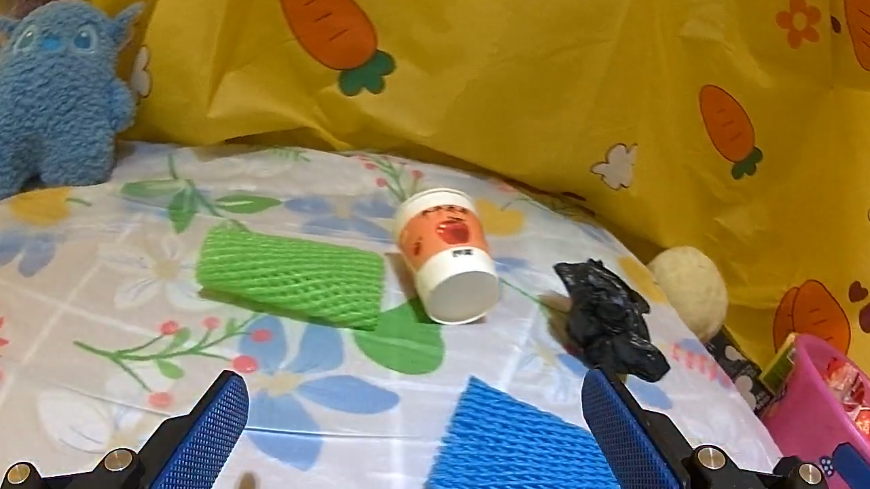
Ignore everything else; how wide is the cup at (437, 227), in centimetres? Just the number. 5.5
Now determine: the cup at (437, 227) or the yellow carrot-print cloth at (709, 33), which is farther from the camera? yellow carrot-print cloth
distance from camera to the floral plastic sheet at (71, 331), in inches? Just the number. 7.1
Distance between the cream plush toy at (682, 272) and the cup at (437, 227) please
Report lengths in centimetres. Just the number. 37.4
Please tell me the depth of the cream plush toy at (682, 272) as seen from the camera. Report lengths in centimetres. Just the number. 45.5
